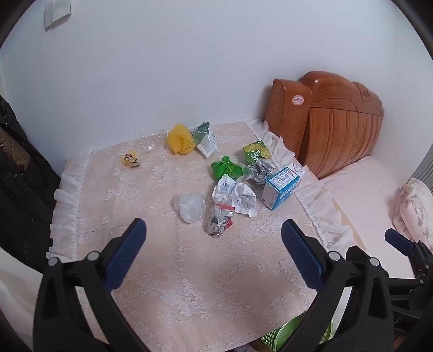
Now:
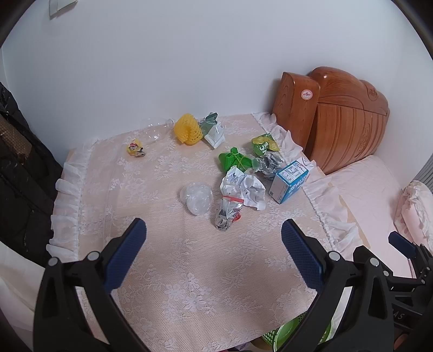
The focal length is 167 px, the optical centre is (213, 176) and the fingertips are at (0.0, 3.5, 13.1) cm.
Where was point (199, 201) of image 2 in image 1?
[191, 209]
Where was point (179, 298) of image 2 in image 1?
[174, 303]
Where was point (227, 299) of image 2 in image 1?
[221, 304]
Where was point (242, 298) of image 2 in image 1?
[236, 303]
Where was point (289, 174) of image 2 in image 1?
[280, 180]
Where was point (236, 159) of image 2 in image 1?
[227, 168]
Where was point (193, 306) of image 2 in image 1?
[188, 310]
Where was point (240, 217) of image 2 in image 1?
[232, 224]
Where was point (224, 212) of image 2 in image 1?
[215, 219]
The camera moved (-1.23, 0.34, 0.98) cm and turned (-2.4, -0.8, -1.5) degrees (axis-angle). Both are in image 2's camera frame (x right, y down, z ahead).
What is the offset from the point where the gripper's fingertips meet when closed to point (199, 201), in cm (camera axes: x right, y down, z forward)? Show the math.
Match in image 1: (191, 209)
Lens distortion: small
With the camera's turn undone = (191, 209) rotated by (2.4, 0.8, 1.5) degrees = (193, 201)
Disparity in x = 193 - 199 = -6 px, too small to triangulate
Estimated depth ≈ 33.2 cm
Right of the camera = (x - centre x) · depth / focal length = (199 - 213) · 33.2 / 167 = -2.8 cm
Down from the camera = (y - centre y) · depth / focal length = (201 - 176) · 33.2 / 167 = 5.0 cm
From the fingertips = (right, down, depth) - fingertips = (-2.8, 5.0, 33.2) - (0.0, 3.5, 13.1) = (-2.8, 1.5, 20.1) cm
Would the fingertips close on that exact spot? no
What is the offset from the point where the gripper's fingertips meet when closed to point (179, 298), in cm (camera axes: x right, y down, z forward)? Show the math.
Match in image 1: (174, 303)
Lens distortion: too large to triangulate
Estimated depth ≈ 21.3 cm
Right of the camera ≈ -5.4 cm
Down from the camera ≈ 19.8 cm
From the fingertips = (right, down, depth) - fingertips = (-5.4, 19.8, 21.3) - (0.0, 3.5, 13.1) = (-5.4, 16.3, 8.2) cm
Would the fingertips close on that exact spot? no
